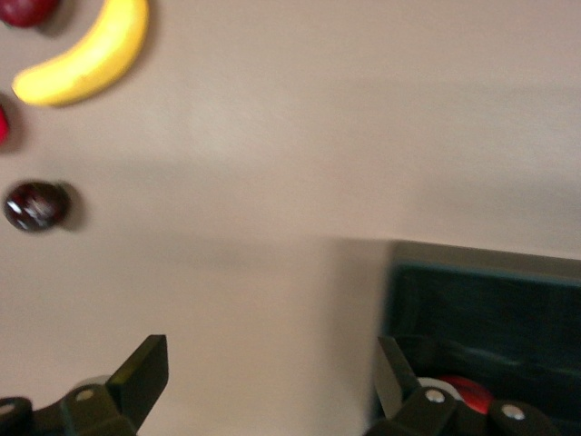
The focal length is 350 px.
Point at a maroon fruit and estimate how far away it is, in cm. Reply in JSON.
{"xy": [37, 204], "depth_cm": 37.9}
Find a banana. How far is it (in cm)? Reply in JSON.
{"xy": [69, 77], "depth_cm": 35.4}
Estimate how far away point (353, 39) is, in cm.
32.4
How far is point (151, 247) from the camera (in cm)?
41.2
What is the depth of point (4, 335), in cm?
48.9
